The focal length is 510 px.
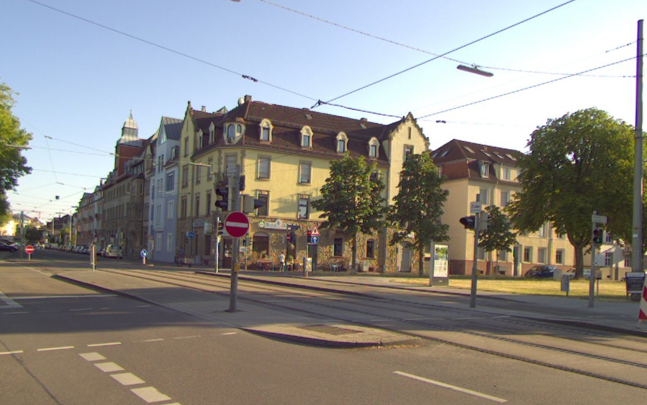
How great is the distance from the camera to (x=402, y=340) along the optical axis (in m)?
8.05

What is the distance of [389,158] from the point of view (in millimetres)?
58479

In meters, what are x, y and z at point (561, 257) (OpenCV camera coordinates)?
(32.13, 7.38, 72.96)

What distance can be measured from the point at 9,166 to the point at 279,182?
28.3 m

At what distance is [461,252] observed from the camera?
63.7m

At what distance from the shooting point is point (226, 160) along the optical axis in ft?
163

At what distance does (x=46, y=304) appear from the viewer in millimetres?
11091

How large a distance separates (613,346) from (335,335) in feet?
15.7

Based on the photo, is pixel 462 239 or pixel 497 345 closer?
pixel 497 345

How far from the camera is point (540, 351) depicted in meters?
8.13

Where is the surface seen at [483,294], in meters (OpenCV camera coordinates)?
(6.58, 3.68, 21.74)

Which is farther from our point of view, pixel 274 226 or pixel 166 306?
pixel 274 226

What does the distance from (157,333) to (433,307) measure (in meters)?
8.58

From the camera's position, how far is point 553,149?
53.3 metres

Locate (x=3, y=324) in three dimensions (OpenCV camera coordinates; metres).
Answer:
(-5.65, 2.04, 8.41)

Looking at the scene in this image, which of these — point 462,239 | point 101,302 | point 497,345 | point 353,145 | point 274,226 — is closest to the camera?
point 497,345

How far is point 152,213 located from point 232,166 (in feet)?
59.5

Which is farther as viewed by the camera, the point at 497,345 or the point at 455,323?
the point at 455,323

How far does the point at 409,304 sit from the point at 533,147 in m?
43.4

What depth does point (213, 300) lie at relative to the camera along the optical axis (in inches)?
496

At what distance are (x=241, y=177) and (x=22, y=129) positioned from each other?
69.4 feet

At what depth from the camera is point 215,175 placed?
4956 centimetres

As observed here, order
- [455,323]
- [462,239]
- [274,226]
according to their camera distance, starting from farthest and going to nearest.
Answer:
[462,239], [274,226], [455,323]
